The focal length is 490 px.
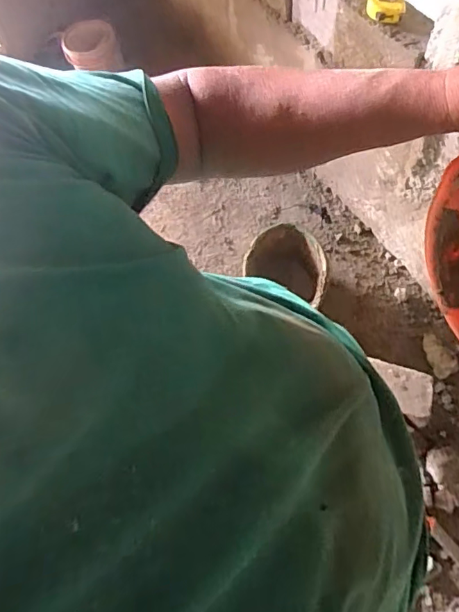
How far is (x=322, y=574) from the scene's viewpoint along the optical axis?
0.31m

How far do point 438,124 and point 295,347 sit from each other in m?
0.19

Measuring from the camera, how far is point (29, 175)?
9.28 inches

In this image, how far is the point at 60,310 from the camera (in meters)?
0.22

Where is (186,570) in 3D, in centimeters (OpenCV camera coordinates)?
(-1.4, 9.3, 23.5)

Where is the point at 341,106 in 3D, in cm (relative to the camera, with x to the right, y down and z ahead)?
(8.2, -14.8, 32.7)

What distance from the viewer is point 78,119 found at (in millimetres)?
266

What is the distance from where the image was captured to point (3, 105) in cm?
23.2

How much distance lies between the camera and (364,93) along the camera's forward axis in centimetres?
31.7

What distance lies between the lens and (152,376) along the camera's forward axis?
255 mm

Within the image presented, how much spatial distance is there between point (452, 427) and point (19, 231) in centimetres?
129.1

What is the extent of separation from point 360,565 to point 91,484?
18.9 cm

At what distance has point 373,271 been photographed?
143.9 cm

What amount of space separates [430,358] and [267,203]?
64.3cm

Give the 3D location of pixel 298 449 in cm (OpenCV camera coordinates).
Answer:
(4.2, 7.1, 31.5)

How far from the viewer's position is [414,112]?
30.5 centimetres

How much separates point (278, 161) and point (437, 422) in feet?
3.64

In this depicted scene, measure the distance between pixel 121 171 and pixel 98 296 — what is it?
0.09 meters
